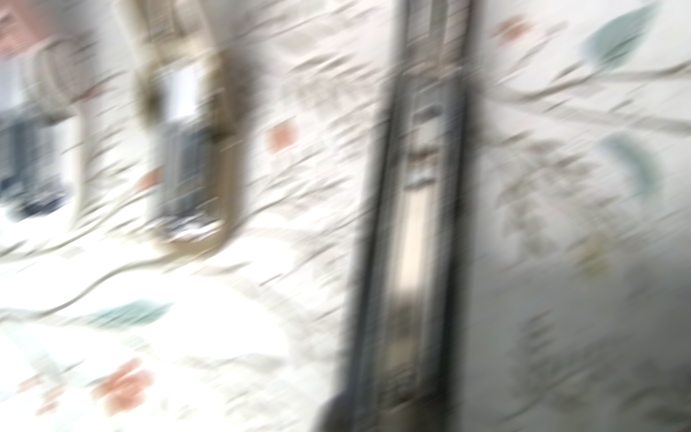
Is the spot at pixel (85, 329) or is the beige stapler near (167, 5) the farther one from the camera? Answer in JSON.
{"result": "spot at pixel (85, 329)"}
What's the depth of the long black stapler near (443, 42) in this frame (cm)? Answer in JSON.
{"result_cm": 13.6}
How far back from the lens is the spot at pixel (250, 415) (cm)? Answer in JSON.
{"result_cm": 16.0}
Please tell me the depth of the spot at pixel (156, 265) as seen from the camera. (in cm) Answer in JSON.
{"result_cm": 17.2}
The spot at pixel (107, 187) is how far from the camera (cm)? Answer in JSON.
{"result_cm": 18.0}
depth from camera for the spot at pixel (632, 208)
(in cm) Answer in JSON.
{"result_cm": 14.6}
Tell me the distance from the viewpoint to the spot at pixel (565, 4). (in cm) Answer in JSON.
{"result_cm": 15.9}
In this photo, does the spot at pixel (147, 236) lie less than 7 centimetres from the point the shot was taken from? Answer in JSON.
{"result": false}
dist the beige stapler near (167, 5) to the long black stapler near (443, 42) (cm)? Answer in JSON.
{"result_cm": 8.5}
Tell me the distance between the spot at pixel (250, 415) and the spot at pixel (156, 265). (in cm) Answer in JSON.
{"result_cm": 5.8}
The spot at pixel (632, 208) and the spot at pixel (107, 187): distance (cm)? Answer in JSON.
{"result_cm": 18.6}
